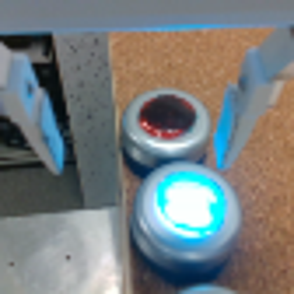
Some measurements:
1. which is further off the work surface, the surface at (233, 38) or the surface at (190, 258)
surface at (190, 258)
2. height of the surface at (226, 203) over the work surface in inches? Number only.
1.5
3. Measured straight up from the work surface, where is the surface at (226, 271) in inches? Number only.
0.0
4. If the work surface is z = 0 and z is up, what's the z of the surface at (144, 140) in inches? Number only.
1.4
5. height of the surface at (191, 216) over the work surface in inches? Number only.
1.7
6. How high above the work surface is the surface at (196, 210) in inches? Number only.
1.7
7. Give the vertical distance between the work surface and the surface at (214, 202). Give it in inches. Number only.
1.7
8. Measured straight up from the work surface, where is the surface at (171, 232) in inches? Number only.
1.6
